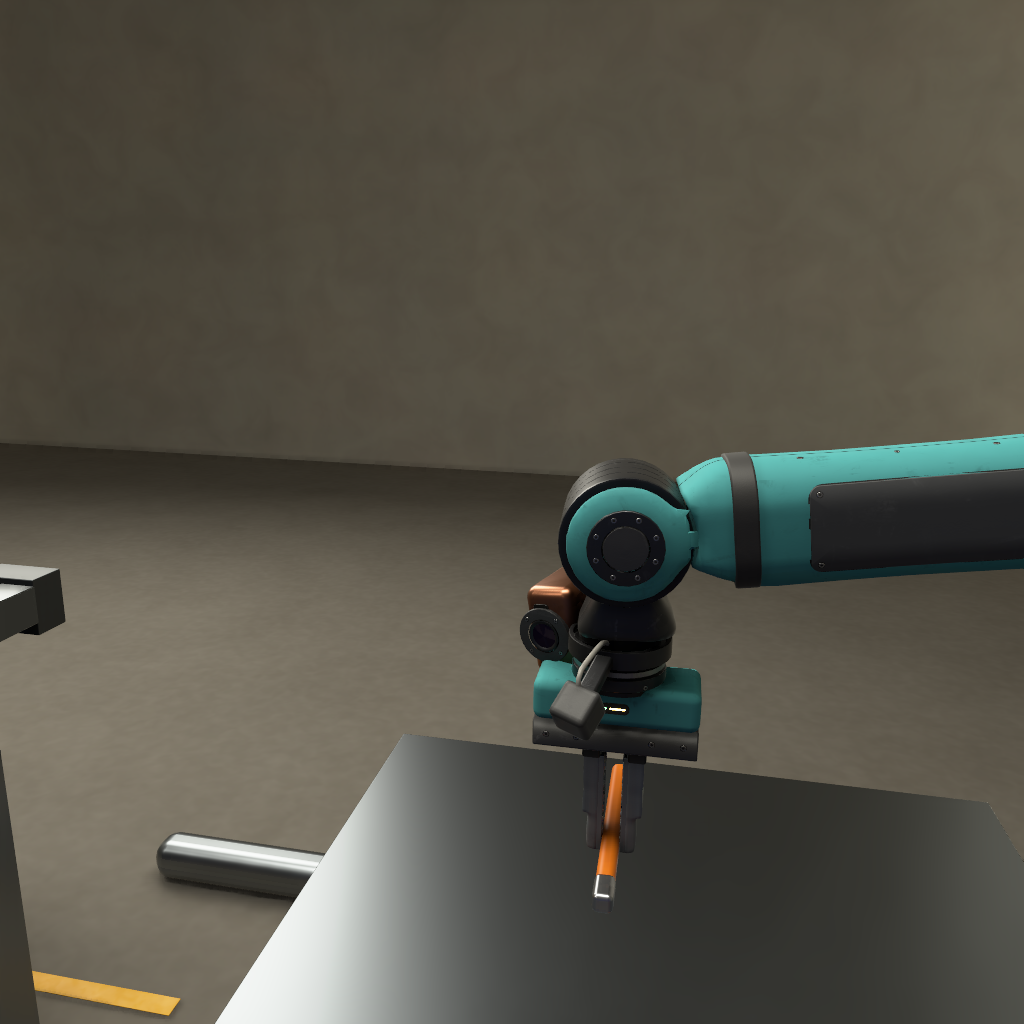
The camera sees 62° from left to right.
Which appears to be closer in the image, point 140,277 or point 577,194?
point 577,194

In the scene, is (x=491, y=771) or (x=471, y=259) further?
(x=471, y=259)

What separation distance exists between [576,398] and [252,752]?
13.811ft

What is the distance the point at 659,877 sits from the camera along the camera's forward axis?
102.0 centimetres

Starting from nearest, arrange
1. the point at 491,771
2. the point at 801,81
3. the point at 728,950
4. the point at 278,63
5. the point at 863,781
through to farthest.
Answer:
the point at 728,950, the point at 491,771, the point at 863,781, the point at 801,81, the point at 278,63

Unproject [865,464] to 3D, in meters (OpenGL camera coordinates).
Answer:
(0.212, 0.029, -0.513)

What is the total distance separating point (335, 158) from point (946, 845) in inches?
240.85

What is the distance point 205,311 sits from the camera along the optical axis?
6598mm

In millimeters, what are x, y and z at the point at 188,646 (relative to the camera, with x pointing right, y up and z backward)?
(-1207, -502, -3186)

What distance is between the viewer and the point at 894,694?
2.902 m

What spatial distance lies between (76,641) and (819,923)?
9.865 feet

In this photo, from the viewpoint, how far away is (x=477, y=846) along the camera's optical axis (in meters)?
1.071

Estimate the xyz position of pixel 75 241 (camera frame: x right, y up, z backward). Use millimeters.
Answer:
(-3408, 2112, -6670)

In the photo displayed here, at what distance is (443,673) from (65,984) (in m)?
1.539

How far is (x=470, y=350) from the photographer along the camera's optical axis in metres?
6.265

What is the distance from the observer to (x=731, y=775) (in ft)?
4.074

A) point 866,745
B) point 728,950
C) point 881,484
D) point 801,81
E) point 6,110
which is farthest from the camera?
point 6,110

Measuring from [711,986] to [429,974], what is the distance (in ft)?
0.935

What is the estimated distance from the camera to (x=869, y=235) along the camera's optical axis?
5.570 meters

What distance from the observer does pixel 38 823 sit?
2119mm

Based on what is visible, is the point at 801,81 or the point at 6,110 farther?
the point at 6,110

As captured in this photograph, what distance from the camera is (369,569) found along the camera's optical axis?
411.1 centimetres

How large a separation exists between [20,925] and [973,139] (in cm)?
616.7
